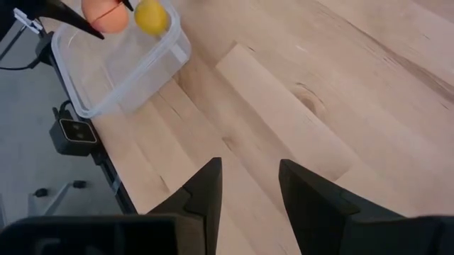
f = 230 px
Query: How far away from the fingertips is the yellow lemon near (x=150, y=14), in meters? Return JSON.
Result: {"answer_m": 0.274}
